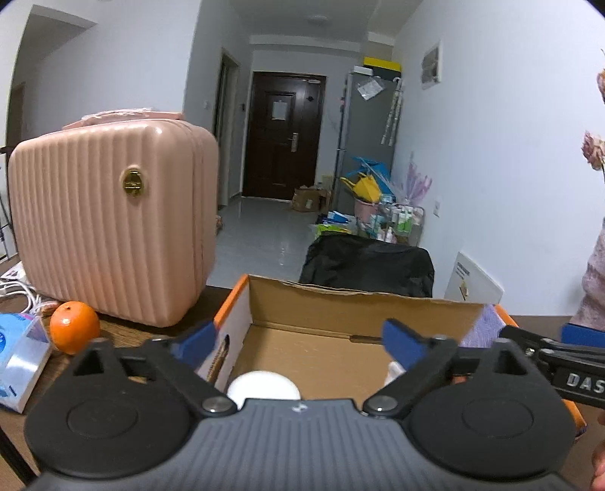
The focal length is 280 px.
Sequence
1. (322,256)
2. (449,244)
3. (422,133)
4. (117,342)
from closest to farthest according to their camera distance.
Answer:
(117,342) < (322,256) < (449,244) < (422,133)

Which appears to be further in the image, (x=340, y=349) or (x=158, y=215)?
(x=340, y=349)

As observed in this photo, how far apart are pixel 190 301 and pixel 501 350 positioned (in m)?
0.299

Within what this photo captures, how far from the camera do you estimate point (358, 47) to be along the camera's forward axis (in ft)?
10.988

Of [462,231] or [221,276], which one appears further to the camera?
[221,276]

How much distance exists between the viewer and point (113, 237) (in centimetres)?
24.4

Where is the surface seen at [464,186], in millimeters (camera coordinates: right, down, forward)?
(837, -341, 1248)

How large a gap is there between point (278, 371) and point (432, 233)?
5.187 feet

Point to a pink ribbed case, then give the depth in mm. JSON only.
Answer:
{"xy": [110, 227], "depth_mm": 240}

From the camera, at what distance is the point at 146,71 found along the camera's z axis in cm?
191.5

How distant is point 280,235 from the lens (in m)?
3.047

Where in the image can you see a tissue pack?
(19, 359)

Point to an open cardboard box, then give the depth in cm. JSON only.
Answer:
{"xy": [363, 306], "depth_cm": 31.8}

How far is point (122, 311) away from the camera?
27.9cm

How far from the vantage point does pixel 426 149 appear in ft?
5.820

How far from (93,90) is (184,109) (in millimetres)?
1180

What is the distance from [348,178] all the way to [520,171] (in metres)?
1.825

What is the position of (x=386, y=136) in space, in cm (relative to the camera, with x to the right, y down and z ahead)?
(84.1, -114.4, 253.9)

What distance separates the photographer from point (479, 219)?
109.9 centimetres

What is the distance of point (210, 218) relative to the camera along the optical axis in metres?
0.341
